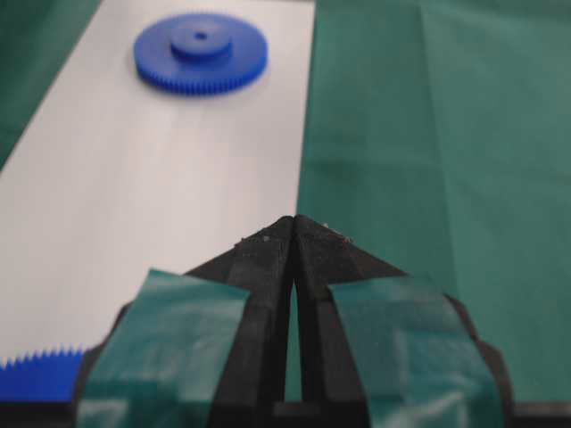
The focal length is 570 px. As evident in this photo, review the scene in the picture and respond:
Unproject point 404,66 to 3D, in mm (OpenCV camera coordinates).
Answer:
(118, -132, 520)

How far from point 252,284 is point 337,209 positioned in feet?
0.996

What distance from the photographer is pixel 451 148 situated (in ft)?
1.468

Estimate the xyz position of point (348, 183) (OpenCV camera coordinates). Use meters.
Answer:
(0.053, -0.020, 0.417)

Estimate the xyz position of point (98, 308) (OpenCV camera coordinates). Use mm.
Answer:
(-105, 58, 335)

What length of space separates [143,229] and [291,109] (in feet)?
0.553

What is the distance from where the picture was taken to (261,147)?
438mm

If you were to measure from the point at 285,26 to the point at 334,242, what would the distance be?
0.474 m

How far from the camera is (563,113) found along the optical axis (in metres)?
0.484

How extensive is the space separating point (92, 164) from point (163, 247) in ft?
0.332

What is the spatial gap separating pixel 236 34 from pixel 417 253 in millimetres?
278

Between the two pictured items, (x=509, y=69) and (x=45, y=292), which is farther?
(x=509, y=69)

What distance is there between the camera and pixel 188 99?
474mm

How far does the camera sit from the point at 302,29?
1.822ft

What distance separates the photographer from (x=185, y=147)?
1.427 feet

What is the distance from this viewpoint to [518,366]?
32.5cm

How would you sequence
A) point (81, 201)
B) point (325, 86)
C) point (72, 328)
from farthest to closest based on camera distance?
point (325, 86) → point (81, 201) → point (72, 328)

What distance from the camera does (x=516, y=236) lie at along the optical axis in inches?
15.34

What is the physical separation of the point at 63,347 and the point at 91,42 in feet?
1.053

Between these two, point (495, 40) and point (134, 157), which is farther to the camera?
point (495, 40)

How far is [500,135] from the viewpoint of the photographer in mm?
461

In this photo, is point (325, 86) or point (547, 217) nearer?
point (547, 217)

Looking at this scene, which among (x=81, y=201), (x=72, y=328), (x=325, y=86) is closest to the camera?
(x=72, y=328)
